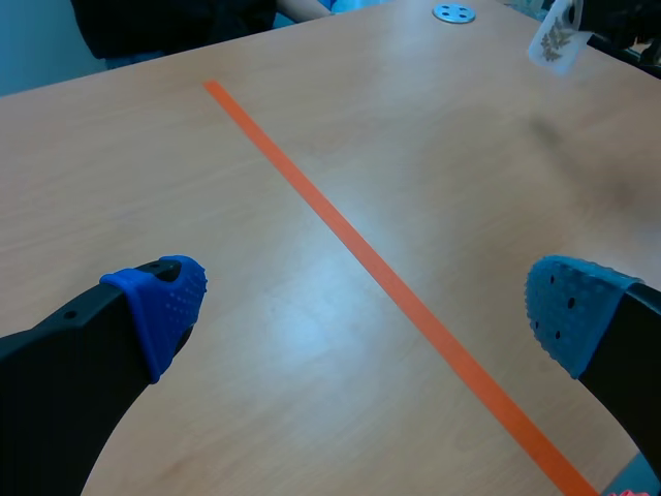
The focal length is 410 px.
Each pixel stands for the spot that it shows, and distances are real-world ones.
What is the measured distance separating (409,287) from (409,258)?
3.0 centimetres

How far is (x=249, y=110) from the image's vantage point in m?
0.479

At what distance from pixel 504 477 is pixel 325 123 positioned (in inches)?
15.08

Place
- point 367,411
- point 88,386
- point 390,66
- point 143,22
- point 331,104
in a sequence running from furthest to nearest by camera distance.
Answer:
point 143,22, point 390,66, point 331,104, point 367,411, point 88,386

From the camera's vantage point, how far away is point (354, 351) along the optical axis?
0.312 m

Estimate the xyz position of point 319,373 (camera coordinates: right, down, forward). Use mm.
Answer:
(-11, 88, 301)

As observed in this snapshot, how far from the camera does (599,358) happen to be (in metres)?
0.089

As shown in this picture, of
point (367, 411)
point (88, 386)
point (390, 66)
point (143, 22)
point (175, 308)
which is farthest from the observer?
point (143, 22)

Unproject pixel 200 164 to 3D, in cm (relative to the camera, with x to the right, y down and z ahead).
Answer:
(-13.9, -9.4, 42.2)

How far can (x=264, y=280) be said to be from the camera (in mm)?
346

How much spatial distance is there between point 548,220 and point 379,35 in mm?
377

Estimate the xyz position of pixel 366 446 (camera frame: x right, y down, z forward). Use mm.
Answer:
(22, 130, 274)

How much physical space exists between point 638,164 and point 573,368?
47.6 centimetres

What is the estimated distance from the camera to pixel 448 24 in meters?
0.624

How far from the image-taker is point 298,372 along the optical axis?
0.988ft

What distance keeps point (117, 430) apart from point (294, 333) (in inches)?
5.40

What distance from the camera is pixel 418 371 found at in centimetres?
30.6

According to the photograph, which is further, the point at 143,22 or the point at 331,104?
the point at 143,22

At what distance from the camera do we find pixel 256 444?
0.889ft

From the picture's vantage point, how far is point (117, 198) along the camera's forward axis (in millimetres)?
390

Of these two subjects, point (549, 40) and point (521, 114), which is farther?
point (521, 114)

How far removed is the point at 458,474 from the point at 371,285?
0.153m

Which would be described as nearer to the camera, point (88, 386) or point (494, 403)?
point (88, 386)
